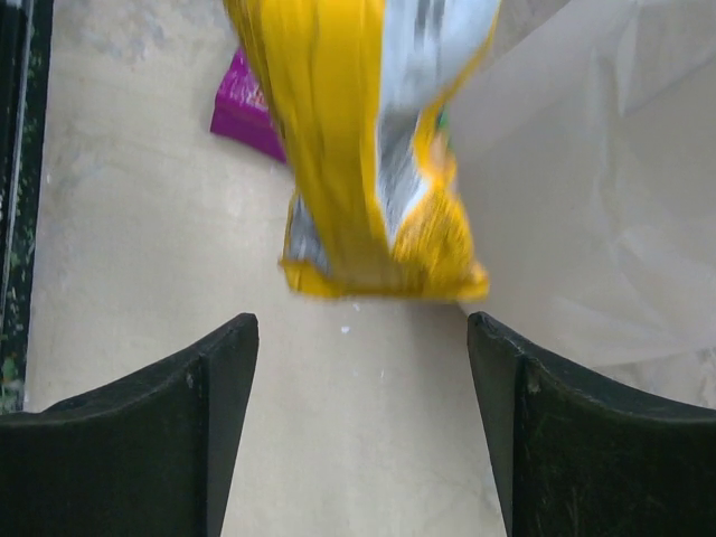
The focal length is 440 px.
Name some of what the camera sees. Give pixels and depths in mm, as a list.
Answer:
- yellow packet (368, 168): 85 mm

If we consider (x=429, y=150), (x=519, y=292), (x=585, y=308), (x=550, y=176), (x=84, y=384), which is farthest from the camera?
(x=84, y=384)

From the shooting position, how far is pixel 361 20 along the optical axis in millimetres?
69

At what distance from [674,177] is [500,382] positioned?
0.111 metres

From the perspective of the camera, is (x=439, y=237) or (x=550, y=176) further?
(x=550, y=176)

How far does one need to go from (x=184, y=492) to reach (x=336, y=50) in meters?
0.090

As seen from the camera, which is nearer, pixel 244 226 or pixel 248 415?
pixel 248 415

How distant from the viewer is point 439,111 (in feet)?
0.300

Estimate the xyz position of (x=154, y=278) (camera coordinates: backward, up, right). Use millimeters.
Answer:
(-338, -3, -163)

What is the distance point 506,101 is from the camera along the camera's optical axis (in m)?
0.243

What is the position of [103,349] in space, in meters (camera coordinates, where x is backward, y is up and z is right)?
(-0.318, -0.055, -0.192)

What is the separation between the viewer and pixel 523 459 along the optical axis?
0.099m

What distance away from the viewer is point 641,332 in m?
0.242

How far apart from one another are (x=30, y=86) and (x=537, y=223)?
1.260ft

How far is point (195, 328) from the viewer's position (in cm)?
34.0

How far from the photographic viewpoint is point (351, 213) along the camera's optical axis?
9.3 cm

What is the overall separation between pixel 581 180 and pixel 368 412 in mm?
251

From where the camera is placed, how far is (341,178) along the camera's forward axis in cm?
8.7
